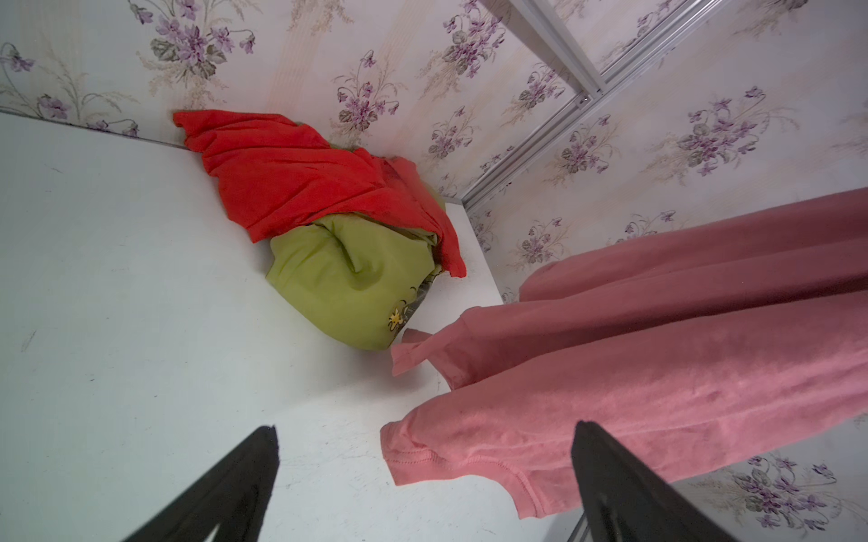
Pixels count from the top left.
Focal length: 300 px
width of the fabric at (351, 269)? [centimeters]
18.7 cm
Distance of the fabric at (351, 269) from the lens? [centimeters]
38.6 cm
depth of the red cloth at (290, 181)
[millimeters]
394 mm
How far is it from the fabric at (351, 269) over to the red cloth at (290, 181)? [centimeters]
13.3 cm
